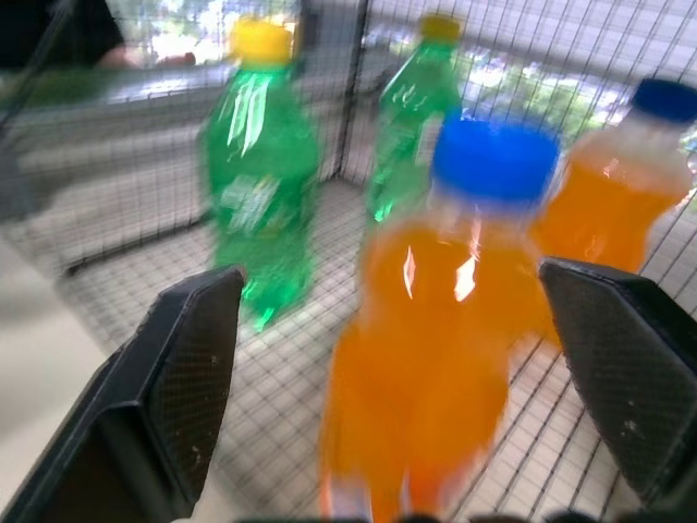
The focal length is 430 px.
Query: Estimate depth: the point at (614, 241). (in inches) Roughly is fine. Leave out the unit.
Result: 9
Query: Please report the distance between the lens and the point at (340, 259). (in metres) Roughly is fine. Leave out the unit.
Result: 0.33
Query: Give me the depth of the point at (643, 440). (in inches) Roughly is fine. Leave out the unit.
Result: 3
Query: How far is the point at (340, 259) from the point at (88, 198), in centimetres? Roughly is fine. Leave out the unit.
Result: 22
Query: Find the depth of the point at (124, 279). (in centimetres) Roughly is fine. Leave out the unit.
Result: 28
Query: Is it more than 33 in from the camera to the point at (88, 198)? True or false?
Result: false
